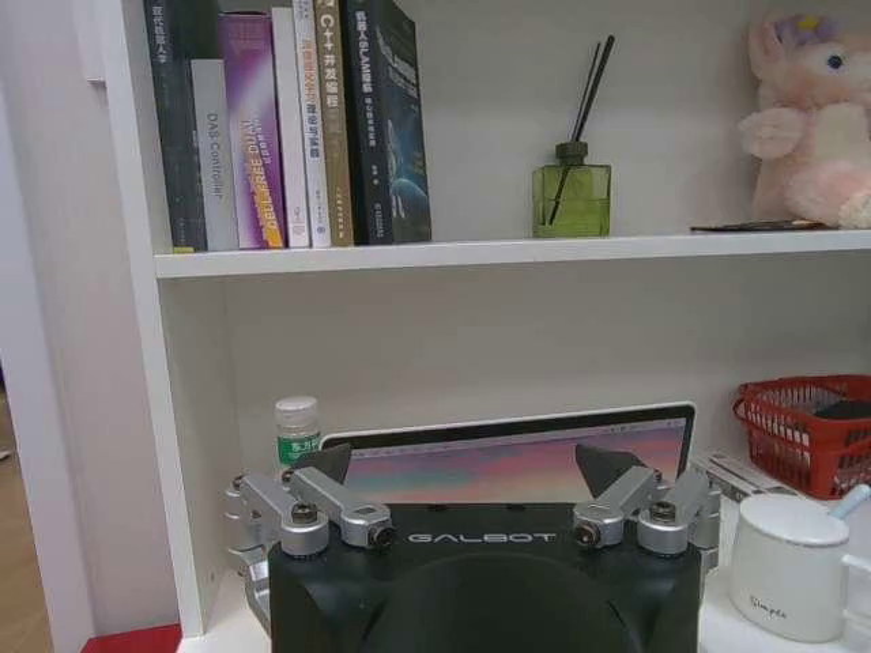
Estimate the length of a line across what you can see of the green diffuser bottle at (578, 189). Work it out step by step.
Physical size ≈ 9.7 cm
Opposite edges: (534, 189), (610, 189)
Apparent size = 610 − 534 = 76 px
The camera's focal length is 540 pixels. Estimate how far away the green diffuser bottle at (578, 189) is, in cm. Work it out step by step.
Depth = focal length × physical size / apparent size = 540 × 9.7 / 76 = 68.9 cm
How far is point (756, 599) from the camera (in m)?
0.474
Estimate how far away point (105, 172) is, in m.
0.621
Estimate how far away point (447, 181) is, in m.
0.682
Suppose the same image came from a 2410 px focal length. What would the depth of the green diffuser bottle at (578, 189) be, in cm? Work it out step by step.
Depth = focal length × physical size / apparent size = 2410 × 9.7 / 76 = 307.6 cm
